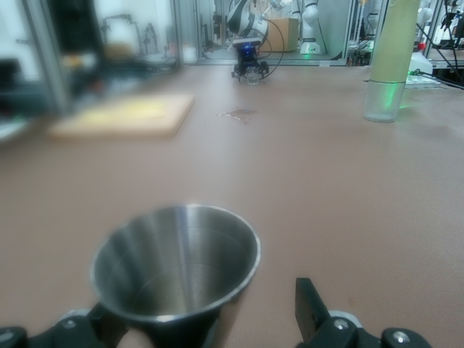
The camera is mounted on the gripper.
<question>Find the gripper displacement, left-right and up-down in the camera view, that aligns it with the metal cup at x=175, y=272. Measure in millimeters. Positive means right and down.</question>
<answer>-16, -23</answer>
